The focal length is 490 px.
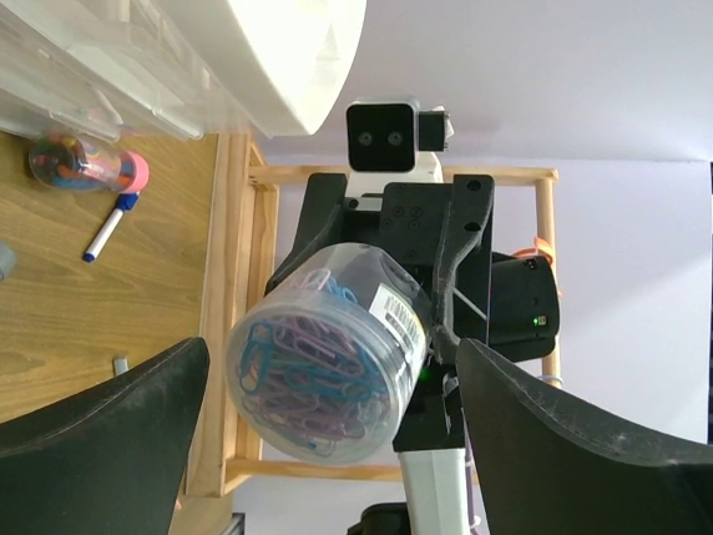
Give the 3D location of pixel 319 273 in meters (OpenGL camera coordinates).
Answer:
(-0.012, -0.002, -0.161)

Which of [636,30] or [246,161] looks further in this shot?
[246,161]

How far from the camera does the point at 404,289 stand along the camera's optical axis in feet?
0.55

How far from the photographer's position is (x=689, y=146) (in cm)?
92.4

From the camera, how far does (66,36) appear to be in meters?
0.22

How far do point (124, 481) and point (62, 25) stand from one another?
20.1cm

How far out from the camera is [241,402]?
0.510 ft

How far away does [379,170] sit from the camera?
12.04 inches

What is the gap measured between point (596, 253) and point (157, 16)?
3.168ft

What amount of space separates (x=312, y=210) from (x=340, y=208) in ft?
0.06

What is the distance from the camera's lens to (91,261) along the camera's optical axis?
0.47m

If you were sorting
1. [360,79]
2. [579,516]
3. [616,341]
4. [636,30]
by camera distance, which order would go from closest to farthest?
[579,516] < [636,30] < [360,79] < [616,341]

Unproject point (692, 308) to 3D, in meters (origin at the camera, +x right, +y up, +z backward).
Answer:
(0.662, -0.081, -0.957)

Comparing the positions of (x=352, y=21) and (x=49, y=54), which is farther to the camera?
(x=352, y=21)

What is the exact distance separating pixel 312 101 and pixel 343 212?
0.319ft

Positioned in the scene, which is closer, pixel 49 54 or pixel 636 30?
pixel 49 54

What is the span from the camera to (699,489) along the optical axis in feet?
0.15

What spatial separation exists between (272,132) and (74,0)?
0.529ft

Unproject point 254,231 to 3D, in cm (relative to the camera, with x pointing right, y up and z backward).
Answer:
(-20.7, 7.3, -99.4)

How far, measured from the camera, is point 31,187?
0.39 meters

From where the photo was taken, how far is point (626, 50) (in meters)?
0.66

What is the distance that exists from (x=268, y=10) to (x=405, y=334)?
0.16m

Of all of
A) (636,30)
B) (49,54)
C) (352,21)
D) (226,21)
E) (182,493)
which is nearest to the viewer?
(226,21)
